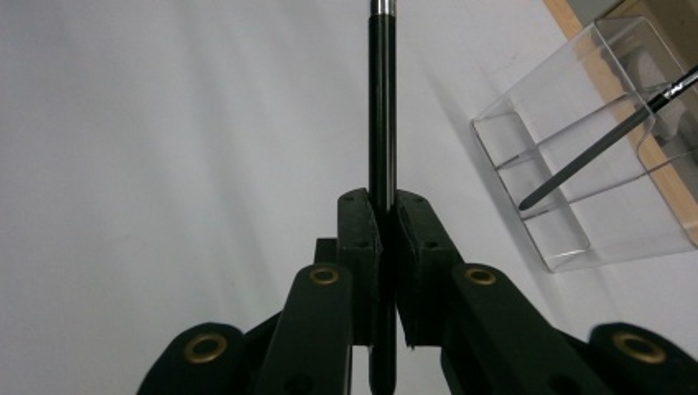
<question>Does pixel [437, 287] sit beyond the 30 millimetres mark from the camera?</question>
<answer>yes</answer>
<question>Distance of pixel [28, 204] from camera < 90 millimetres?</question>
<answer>no</answer>
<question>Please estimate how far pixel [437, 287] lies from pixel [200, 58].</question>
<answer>197 millimetres</answer>
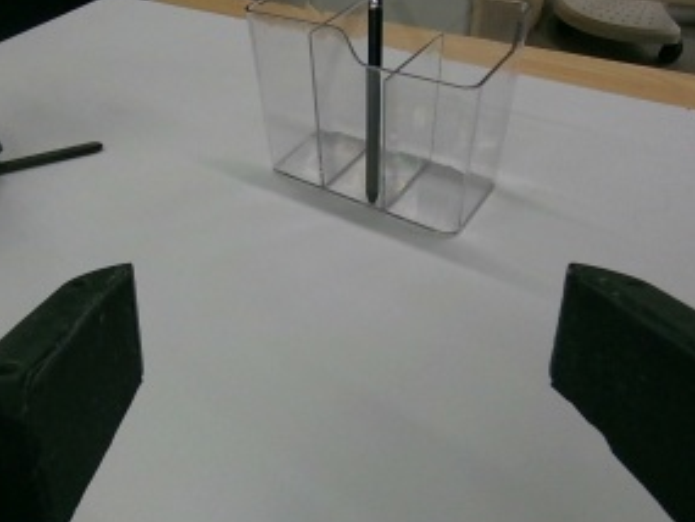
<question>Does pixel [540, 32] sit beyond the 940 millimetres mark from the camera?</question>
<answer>yes</answer>
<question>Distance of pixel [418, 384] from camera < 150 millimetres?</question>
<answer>no</answer>
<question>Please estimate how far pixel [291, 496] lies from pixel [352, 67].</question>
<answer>187 millimetres</answer>
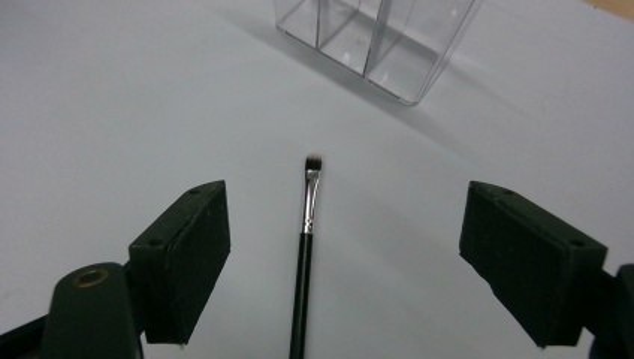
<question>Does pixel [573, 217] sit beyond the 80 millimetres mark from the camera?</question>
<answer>yes</answer>
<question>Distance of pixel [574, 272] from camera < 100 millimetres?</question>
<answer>yes</answer>
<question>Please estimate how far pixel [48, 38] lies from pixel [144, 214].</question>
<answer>165 millimetres</answer>
